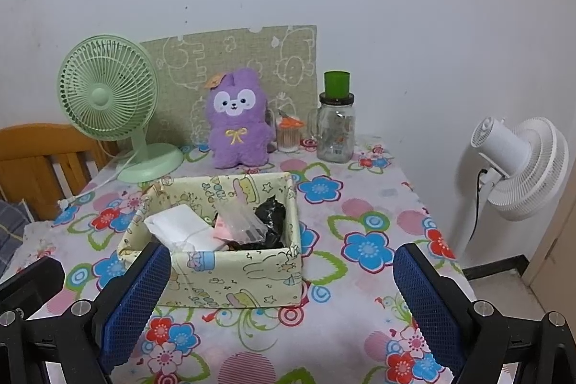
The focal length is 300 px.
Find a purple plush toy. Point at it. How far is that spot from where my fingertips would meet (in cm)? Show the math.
Where the fingertips would meet: at (283, 246), depth: about 12.9 cm
Purple plush toy: at (239, 138), depth: about 59.6 cm
Forward = object depth - fingertip depth = 59.6 - 12.9 = 46.7 cm
Right of the fingertips: about -8.6 cm
Down from the fingertips: about -9.1 cm
Distance = sqrt(forward^2 + right^2 + down^2) = sqrt(46.7^2 + (-8.6)^2 + (-9.1)^2) = 48.3 cm
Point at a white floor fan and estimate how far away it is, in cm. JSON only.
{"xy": [529, 157], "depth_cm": 53.3}
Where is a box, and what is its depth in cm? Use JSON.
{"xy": [258, 278], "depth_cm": 28.2}
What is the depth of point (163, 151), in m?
0.671
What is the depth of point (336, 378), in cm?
22.9
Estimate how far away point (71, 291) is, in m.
0.318
